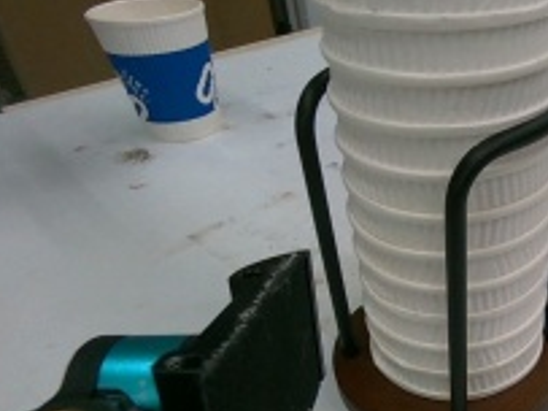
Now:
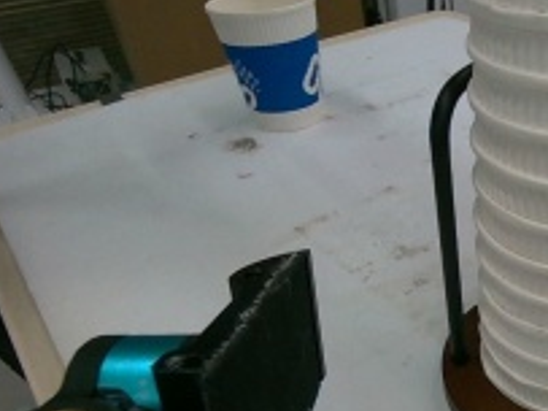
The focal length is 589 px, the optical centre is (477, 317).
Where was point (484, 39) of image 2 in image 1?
[332, 38]
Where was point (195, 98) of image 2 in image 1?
[84, 110]
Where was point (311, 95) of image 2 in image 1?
[206, 105]
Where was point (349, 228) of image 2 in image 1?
[245, 234]
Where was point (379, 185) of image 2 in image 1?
[276, 191]
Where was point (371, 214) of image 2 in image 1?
[267, 220]
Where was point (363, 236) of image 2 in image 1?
[259, 241]
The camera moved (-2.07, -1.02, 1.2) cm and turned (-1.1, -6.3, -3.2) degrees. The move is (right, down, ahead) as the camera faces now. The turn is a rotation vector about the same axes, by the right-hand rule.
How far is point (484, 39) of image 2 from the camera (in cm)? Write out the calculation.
Same point in image 1: (332, 38)
Lens distortion: small
Corrected for the turn = (332, 38) rotated by (1.1, 6.3, 3.2) degrees = (414, 24)
Shift in x = 414 - 484 = -70 px
Pixels from centre = 414 - 477 = -63 px
Depth = (focal length * move right - pixels from centre * move ahead) / shift = (589 * (-2.07) - (-63) * 1.2) / (-70) = (-1219.23 - (-75.6)) / (-70) = -1143.63 / (-70) = 16.3 cm
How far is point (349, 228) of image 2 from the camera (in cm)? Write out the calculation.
Same point in image 1: (245, 234)
Lens distortion: small
Corrected for the turn = (245, 234) rotated by (1.1, 6.3, 3.2) degrees = (321, 215)
Shift in x = 321 - 349 = -28 px
Pixels from centre = 321 - 477 = -156 px
Depth = (focal length * move right - pixels from centre * move ahead) / shift = (589 * (-2.07) - (-156) * 1.2) / (-28) = (-1219.23 - (-187.2)) / (-28) = -1032.03 / (-28) = 36.9 cm
